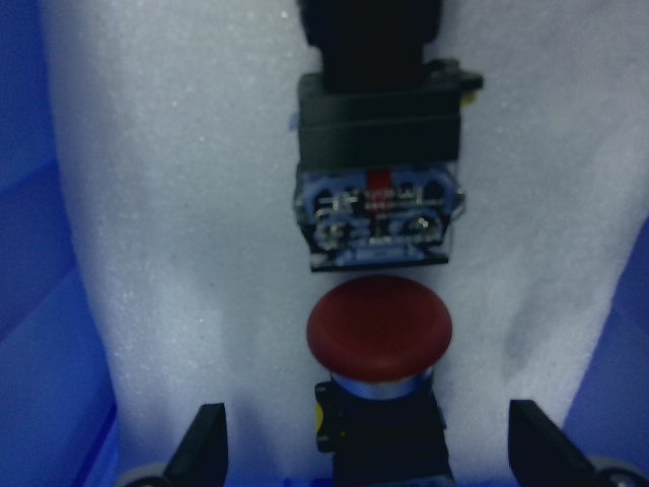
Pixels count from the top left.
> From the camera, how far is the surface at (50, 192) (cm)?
Roughly 12.5 cm.
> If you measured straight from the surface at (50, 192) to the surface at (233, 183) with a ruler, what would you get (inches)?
1.9 in
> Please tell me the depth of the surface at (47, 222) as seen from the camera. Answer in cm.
Its depth is about 12.6 cm.
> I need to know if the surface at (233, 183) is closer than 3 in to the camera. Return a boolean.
False
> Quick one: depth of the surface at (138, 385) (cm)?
Roughly 16.0 cm.
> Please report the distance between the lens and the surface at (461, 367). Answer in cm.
Roughly 16.2 cm from the viewpoint.
